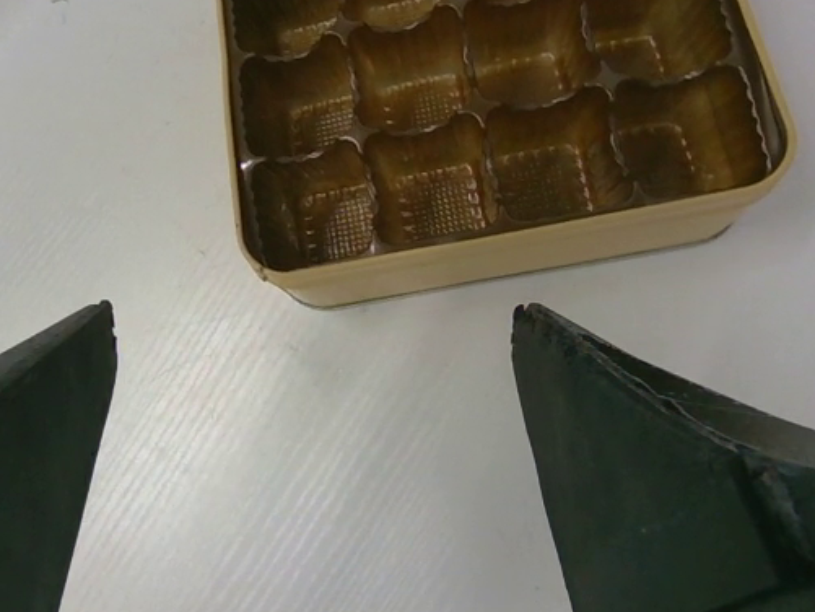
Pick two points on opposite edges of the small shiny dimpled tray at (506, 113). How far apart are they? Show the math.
Actual span ~ 17.9 cm
Edges: (226, 93), (744, 2)
Span in pixels = sqrt((744 - 226)**2 + (93 - 2)**2) = 526 px
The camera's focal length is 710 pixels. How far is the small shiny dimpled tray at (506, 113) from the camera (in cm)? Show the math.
Depth = focal length * actual span / span in pixels = 710 * 17.9 / 526 = 24.2 cm
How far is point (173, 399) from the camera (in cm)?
29.5
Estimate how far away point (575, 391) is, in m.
0.111
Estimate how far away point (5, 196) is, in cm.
34.3
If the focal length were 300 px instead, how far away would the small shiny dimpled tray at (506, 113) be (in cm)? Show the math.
Depth = focal length * actual span / span in pixels = 300 * 17.9 / 526 = 10.2 cm
